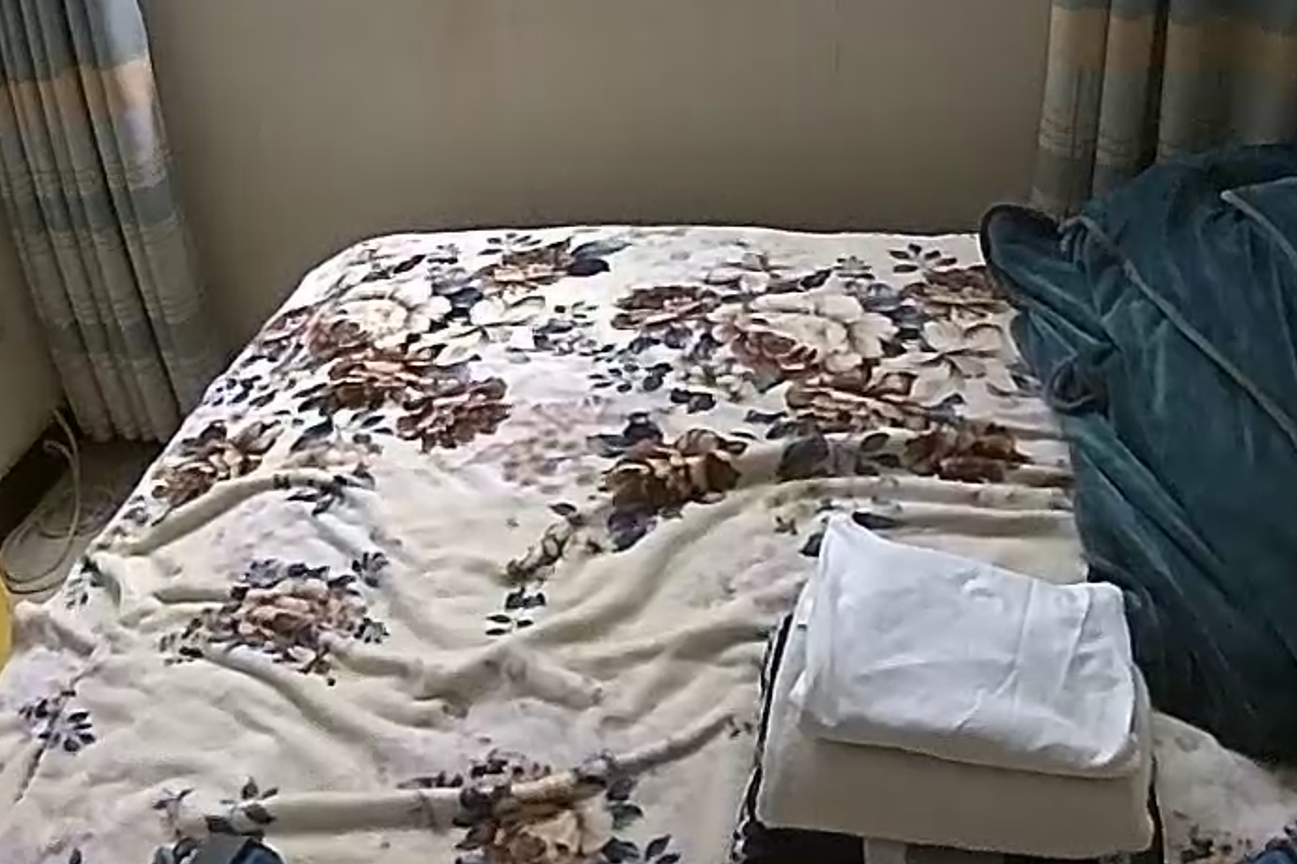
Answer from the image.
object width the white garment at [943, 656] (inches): 7.8
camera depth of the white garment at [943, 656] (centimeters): 65.2
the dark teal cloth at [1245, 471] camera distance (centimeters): 82.1
